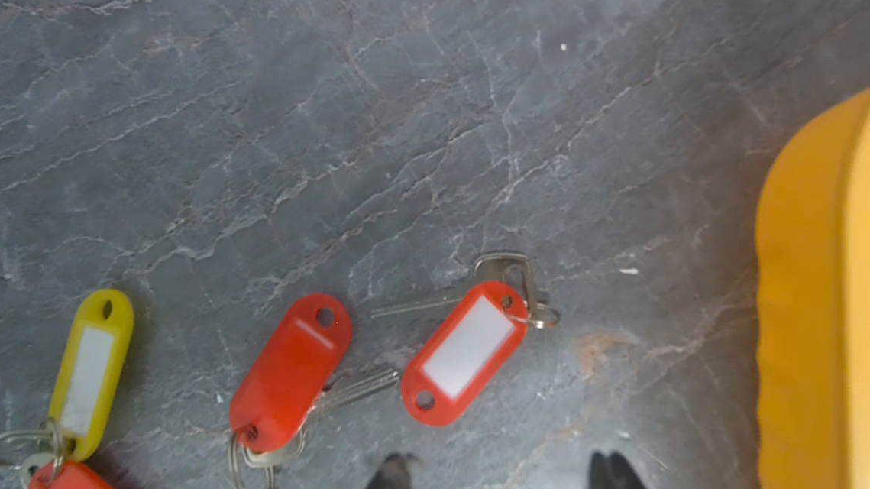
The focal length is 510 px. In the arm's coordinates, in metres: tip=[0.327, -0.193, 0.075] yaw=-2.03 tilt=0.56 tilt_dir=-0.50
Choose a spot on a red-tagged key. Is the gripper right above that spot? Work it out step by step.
Red-tagged key: pixel (482, 335)
Where the gripper would land: (496, 377)
Error right in the image ≈ -0.004 m
Error up in the image ≈ 0.013 m
Image right, in the arm's axes = (cos(yaw), sin(yaw)) = (cos(-2.03), sin(-2.03)) = (-0.443, -0.896)
Image up, in the arm's axes = (-sin(yaw), cos(yaw)) = (0.896, -0.443)
Move = error right × image right + error up × image up = -0.004 × (-0.443, -0.896) + 0.013 × (0.896, -0.443) = (0.013, -0.002) m
Target = tip + move = (0.327, -0.193) + (0.013, -0.002) = (0.340, -0.195) m
Distance to move = √(0.013² + (-0.002)²) = 0.013 m
Lined up (within 0.02 m)? 0.013 < 0.02, so yes
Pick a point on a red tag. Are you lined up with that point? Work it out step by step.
Red tag: pixel (308, 344)
Where the gripper would land: (496, 377)
Error right in the image ≈ -0.059 m
Error up in the image ≈ 0.010 m
Image right, in the arm's axes = (cos(yaw), sin(yaw)) = (cos(-2.03), sin(-2.03)) = (-0.443, -0.896)
Image up, in the arm's axes = (-sin(yaw), cos(yaw)) = (0.896, -0.443)
Move = error right × image right + error up × image up = -0.059 × (-0.443, -0.896) + 0.010 × (0.896, -0.443) = (0.035, 0.048) m
Target = tip + move = (0.327, -0.193) + (0.035, 0.048) = (0.362, -0.145) m
Distance to move = √(0.035² + 0.048²) = 0.059 m
Lined up (within 0.02 m)? 0.059 ≥ 0.02, so no
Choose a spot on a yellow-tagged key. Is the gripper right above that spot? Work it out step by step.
Yellow-tagged key: pixel (100, 335)
Where the gripper would land: (496, 377)
Error right in the image ≈ -0.124 m
Error up in the image ≈ 0.014 m
Image right, in the arm's axes = (cos(yaw), sin(yaw)) = (cos(-2.03), sin(-2.03)) = (-0.443, -0.896)
Image up, in the arm's axes = (-sin(yaw), cos(yaw)) = (0.896, -0.443)
Move = error right × image right + error up × image up = -0.124 × (-0.443, -0.896) + 0.014 × (0.896, -0.443) = (0.067, 0.105) m
Target = tip + move = (0.327, -0.193) + (0.067, 0.105) = (0.394, -0.088) m
Distance to move = √(0.067² + 0.105²) = 0.125 m
Lined up (within 0.02 m)? 0.125 ≥ 0.02, so no
